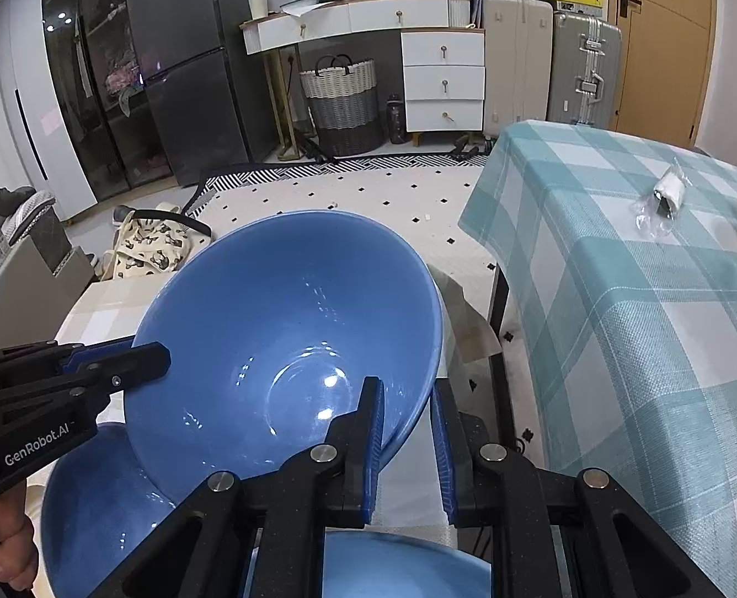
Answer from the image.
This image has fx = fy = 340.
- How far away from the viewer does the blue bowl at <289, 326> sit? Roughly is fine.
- 21 cm.
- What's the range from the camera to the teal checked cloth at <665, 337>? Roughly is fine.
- 15 cm.
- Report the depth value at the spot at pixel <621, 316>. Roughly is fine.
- 17 cm.
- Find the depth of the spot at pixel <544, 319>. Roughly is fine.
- 31 cm.
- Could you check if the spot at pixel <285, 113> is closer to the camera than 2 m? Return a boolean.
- True
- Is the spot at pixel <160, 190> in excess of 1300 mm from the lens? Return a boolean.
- True
